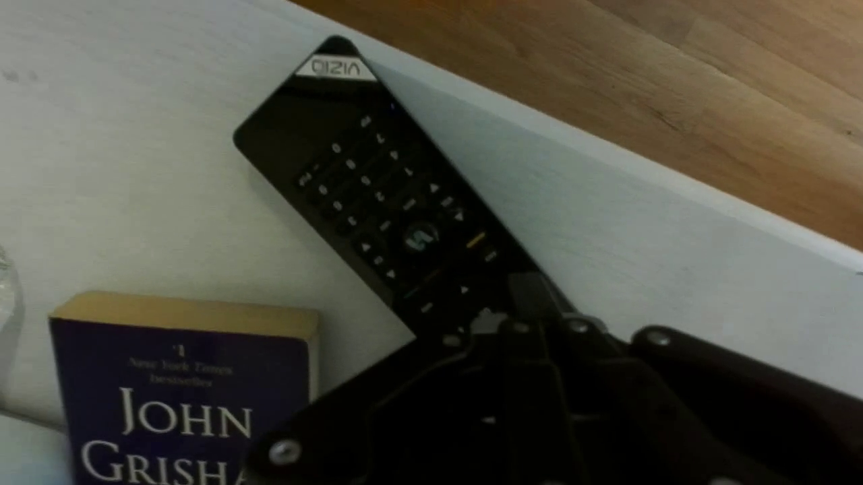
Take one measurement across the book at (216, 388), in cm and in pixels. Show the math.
Physical size ≈ 10.5 cm
Opposite edges: (59, 388), (316, 388)
Apparent size = 316 − 59 = 257 px
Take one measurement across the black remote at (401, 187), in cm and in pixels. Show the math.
Physical size ≈ 5.3 cm
Opposite edges: (335, 250), (440, 151)
Apparent size = √((440 − 335)² + (250 − 151)²) = 144 px
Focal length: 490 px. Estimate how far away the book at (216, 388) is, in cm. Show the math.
Depth = focal length × physical size ÷ apparent size = 490 × 10.5 ÷ 257 = 20.0 cm
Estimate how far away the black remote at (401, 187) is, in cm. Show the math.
Depth = focal length × physical size ÷ apparent size = 490 × 5.3 ÷ 144 = 18.0 cm
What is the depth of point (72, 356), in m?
0.197
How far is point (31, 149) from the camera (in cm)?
20.4
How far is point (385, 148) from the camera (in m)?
0.174
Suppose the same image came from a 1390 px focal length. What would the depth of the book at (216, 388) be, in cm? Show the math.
Depth = focal length × physical size ÷ apparent size = 1390 × 10.5 ÷ 257 = 56.8 cm
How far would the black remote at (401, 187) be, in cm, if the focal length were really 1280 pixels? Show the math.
Depth = focal length × physical size ÷ apparent size = 1280 × 5.3 ÷ 144 = 47.1 cm
